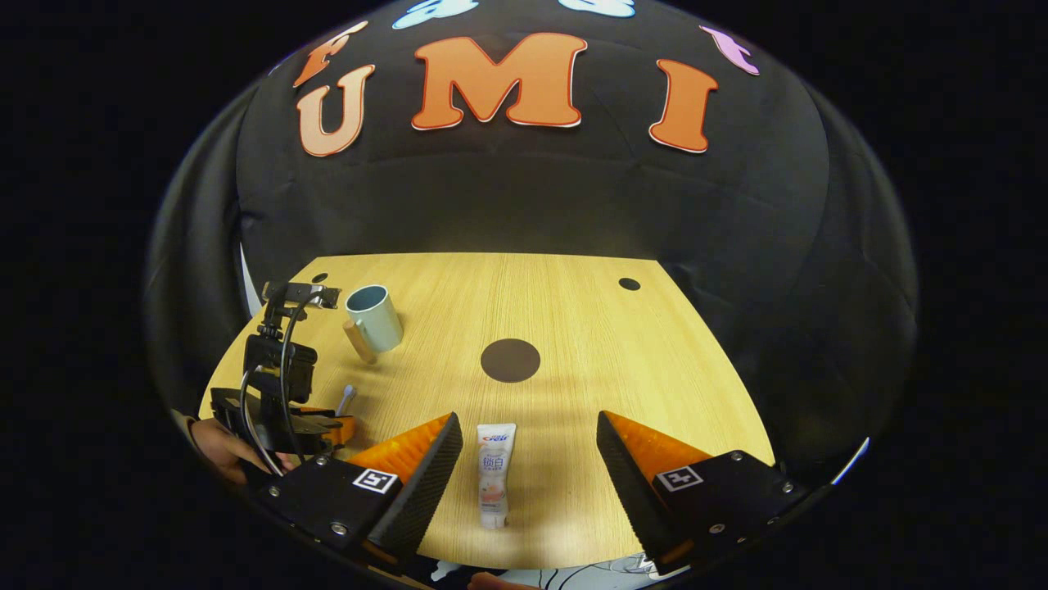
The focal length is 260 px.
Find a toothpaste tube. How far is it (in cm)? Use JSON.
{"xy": [495, 470], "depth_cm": 21.4}
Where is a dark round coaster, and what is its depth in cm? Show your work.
Pixel: (510, 360)
Edge pixels: (481, 360), (539, 360)
Size in pixels = 539 - 481 = 58 px
Actual size ≈ 8.5 cm
Distance = focal length · actual size / size in pixels = 260 · 8.5 / 58 = 38.1 cm
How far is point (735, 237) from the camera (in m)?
0.523
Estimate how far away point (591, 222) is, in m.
0.571
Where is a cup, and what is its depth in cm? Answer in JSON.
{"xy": [374, 315], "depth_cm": 33.8}
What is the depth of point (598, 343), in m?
0.397
